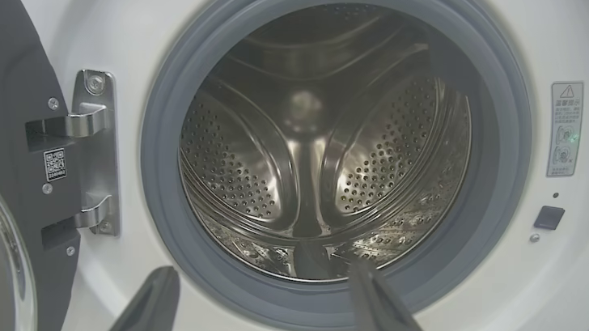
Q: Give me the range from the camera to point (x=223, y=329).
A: 39.0 centimeters.
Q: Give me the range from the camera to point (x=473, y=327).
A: 40.5 centimeters.
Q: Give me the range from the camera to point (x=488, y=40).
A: 30.2 centimeters.
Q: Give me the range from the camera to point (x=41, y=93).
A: 23.6 centimeters.
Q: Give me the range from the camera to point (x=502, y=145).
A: 33.4 centimeters.
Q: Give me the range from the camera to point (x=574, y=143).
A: 33.8 centimeters.
